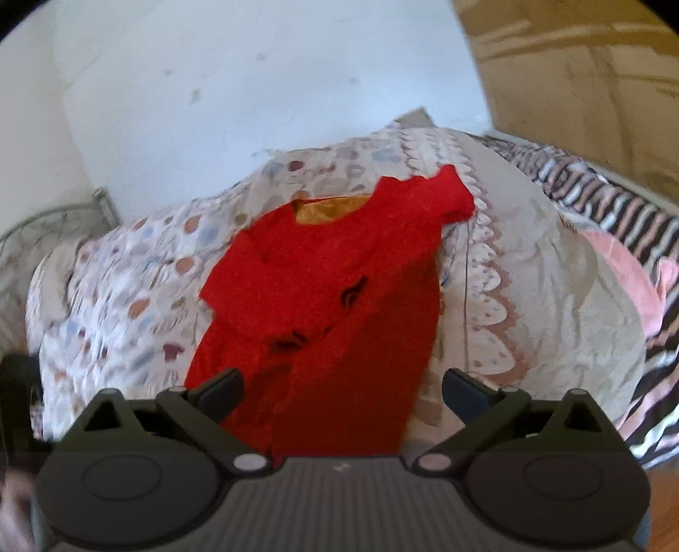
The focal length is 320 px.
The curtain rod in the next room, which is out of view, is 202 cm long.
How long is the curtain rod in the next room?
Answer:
202 cm
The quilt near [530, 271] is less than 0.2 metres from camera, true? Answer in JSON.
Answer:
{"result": false}
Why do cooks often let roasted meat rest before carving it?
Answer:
Resting helps the meat keep more of its juices when it is cut.
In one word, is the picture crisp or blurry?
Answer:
Blurry
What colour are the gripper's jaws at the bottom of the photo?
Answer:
The gripper's jaws are black.
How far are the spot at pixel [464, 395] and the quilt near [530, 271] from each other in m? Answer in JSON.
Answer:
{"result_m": 0.219}
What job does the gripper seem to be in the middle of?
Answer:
Probably folding a garment
